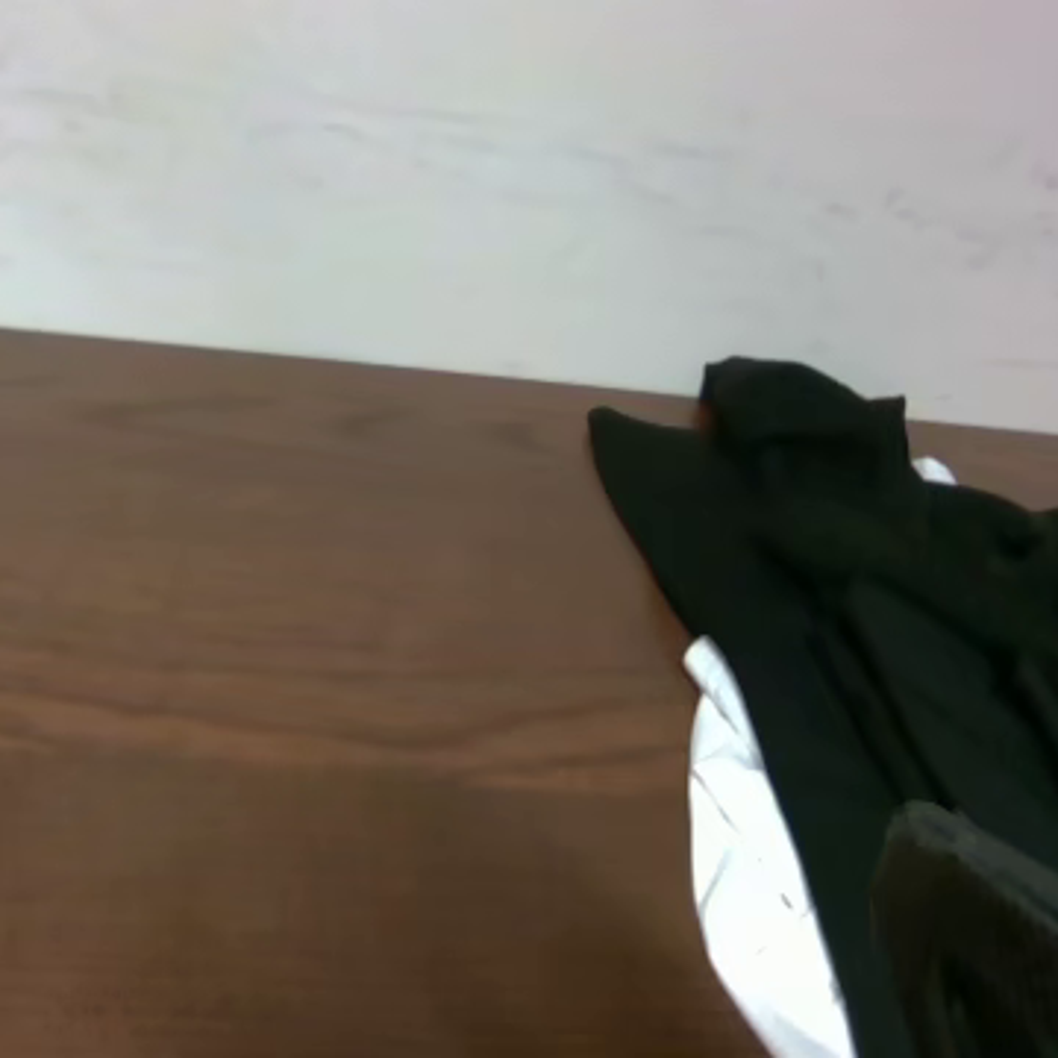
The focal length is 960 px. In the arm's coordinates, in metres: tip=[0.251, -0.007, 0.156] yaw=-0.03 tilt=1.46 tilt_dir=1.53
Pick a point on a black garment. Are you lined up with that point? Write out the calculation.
Black garment: pixel (1047, 671)
Going straight down, the gripper lands: below the picture
Error right in the picture ≈ 0.239 m
Error up in the picture ≈ 0.206 m
Picture right, in the arm's axes = (cos(yaw), sin(yaw)) = (cos(-0.03), sin(-0.03)) = (1.000, -0.030)
Picture up, in the arm's axes = (-sin(yaw), cos(yaw)) = (0.030, 1.000)
Move = error right · picture right + error up · picture up = 0.239 · (1.000, -0.030) + 0.206 · (0.030, 1.000) = (0.245, 0.199) m
New position = tip + move = (0.251, -0.007) + (0.245, 0.199) = (0.496, 0.192) m
Distance to move = √(0.245² + 0.199²) = 0.316 m
Lined up (within 0.02 m)? 0.316 ≥ 0.02, so no
